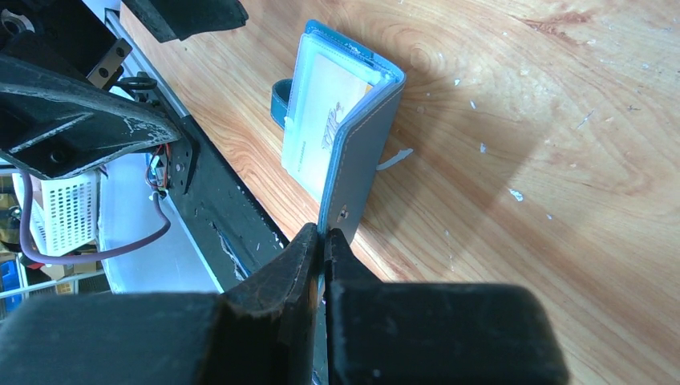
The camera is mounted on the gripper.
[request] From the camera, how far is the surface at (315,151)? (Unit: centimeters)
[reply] Estimated at 21.7 cm.
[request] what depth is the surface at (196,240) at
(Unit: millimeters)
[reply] The camera is 404 mm from the surface at (196,240).
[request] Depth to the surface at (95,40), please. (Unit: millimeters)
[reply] 214 mm or so.
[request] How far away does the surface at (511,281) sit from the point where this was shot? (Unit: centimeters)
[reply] The surface at (511,281) sits about 15.9 cm away.
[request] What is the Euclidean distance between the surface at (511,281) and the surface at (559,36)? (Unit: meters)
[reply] Looks like 0.107 m.
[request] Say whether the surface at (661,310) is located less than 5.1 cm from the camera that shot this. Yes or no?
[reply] No
